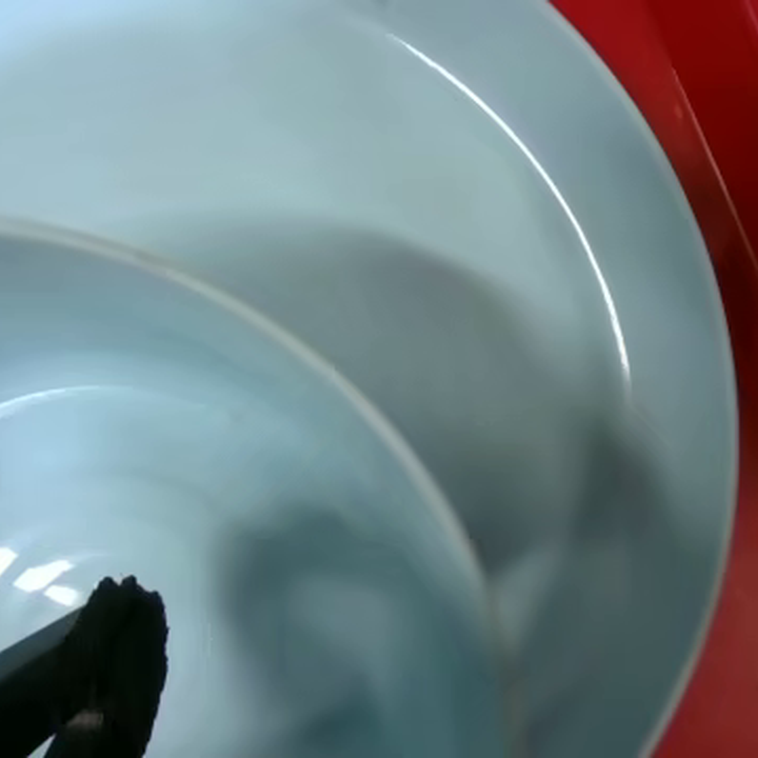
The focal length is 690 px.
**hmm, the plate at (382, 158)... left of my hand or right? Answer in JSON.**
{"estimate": "left"}

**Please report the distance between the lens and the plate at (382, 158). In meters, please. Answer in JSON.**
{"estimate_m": 0.120}

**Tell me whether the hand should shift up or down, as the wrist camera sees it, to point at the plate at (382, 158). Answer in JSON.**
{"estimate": "up"}

